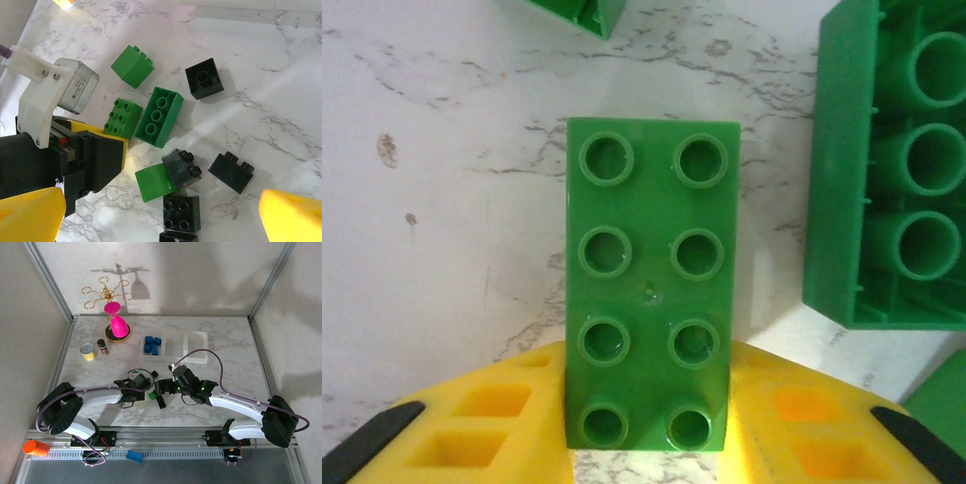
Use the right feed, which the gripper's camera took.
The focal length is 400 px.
The actual distance between the green two-by-four lego at <650, 263> and the upturned green lego at <895, 171> is close to 2 inches.
